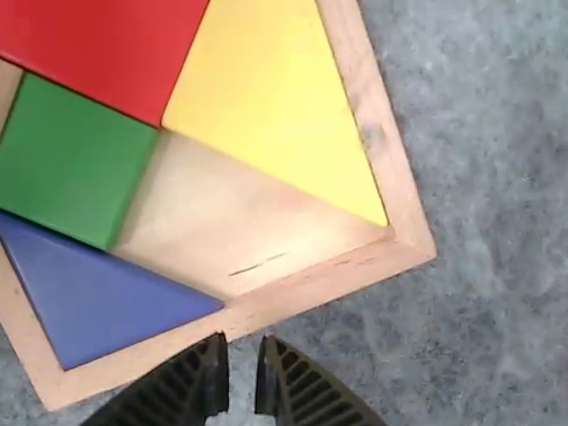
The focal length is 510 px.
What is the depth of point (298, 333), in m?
0.157
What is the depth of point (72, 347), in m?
0.142
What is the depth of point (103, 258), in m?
0.140
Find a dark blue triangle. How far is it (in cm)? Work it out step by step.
Pixel: (97, 300)
Edge pixels: (60, 364), (106, 253)
Span in the image = sqrt((106 - 60)**2 + (364 - 253)**2) = 120 px
Actual span ~ 3.4 cm
Depth = focal length * actual span / span in the image = 510 * 3.4 / 120 = 14.4 cm
